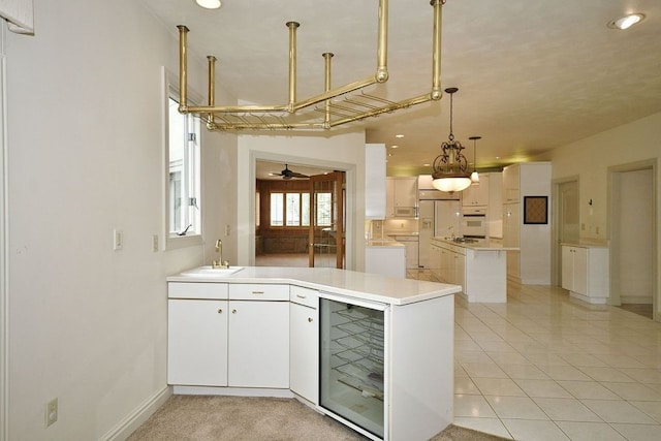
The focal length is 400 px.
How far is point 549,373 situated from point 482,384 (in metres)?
0.70

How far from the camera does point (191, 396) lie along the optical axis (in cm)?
293

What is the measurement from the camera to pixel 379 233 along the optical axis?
9695 mm

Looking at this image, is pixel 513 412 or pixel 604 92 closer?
pixel 513 412

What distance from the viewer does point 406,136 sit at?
21.7 ft

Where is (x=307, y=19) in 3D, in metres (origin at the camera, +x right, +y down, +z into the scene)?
(-0.16, -1.36, 2.70)

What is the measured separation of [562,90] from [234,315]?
394 cm

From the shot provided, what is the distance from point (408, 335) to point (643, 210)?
5.69 metres

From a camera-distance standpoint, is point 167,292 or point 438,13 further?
point 167,292

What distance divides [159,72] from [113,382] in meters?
2.00

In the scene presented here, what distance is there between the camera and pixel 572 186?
7.25m

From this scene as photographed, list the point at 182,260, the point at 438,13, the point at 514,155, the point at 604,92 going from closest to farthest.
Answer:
the point at 438,13 < the point at 182,260 < the point at 604,92 < the point at 514,155

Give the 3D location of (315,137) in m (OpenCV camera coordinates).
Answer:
(-0.19, -1.07, 5.19)

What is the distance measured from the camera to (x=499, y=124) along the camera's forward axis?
571 centimetres

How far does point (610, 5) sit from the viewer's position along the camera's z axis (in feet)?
8.25

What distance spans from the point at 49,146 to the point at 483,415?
9.64ft

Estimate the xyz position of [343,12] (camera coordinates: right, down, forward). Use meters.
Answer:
(0.08, -1.36, 2.62)

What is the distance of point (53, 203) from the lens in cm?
181

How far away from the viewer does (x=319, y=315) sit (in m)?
2.60

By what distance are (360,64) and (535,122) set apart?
3.34 metres

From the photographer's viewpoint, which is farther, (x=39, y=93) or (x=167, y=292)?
(x=167, y=292)

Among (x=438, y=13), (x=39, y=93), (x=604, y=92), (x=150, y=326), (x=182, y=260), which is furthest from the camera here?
(x=604, y=92)

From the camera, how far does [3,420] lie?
5.12 feet
